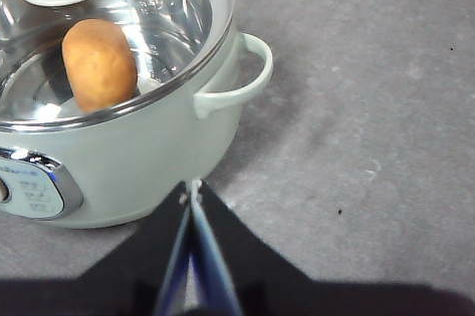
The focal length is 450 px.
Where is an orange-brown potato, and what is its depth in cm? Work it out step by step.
Pixel: (97, 56)
Endpoints: (67, 73), (130, 52)
Size in the image = √((130 − 67)² + (73 − 52)²) = 66 px
Physical size ≈ 5.2 cm
Depth = focal length × physical size / size in the image = 450 × 5.2 / 66 = 35.5 cm
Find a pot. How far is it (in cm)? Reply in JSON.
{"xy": [41, 161], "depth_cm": 27.8}
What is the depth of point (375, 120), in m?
0.41
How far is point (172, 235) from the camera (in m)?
0.10
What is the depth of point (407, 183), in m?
0.37
